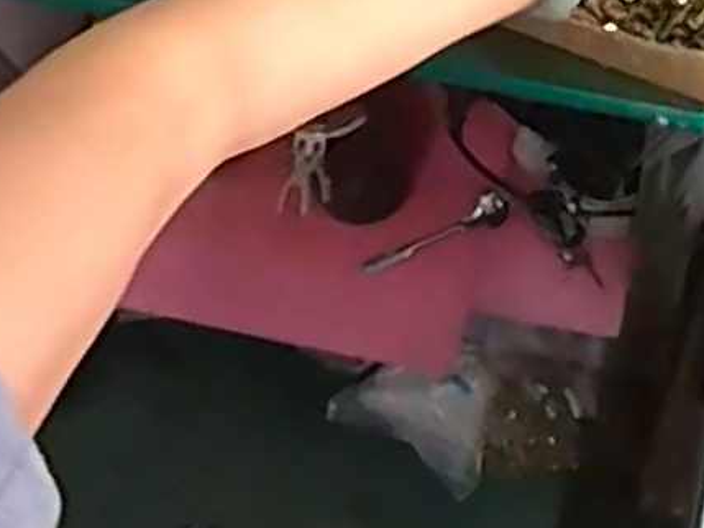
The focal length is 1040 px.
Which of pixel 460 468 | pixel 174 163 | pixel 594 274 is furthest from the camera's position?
pixel 460 468

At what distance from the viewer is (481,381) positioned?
1305 mm

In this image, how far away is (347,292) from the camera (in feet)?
3.415

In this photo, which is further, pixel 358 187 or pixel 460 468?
pixel 460 468

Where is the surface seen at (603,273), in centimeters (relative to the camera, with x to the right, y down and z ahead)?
(23.9, 1.0, 97.6)

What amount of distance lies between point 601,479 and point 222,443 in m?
0.464

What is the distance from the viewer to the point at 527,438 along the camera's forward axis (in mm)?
1269

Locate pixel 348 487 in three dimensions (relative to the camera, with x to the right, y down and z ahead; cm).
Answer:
(0.1, 27.6, 133.1)

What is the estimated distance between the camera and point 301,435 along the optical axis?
1.342 metres

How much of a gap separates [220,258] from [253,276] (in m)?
0.035

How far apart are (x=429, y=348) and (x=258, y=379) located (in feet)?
1.216

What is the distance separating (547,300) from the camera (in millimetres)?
994

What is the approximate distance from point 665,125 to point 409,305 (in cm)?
45.1

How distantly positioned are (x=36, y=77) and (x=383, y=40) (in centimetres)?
13.2

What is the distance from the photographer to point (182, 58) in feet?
1.289

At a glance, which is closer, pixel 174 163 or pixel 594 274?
pixel 174 163

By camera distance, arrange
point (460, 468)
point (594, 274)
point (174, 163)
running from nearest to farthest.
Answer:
point (174, 163) < point (594, 274) < point (460, 468)

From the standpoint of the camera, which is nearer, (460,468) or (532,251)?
(532,251)

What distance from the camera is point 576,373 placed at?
47.30 inches

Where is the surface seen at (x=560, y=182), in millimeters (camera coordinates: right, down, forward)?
(187, -73, 925)

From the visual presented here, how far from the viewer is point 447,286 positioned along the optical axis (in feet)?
3.355

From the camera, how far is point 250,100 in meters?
0.410

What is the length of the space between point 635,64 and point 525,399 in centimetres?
74.0
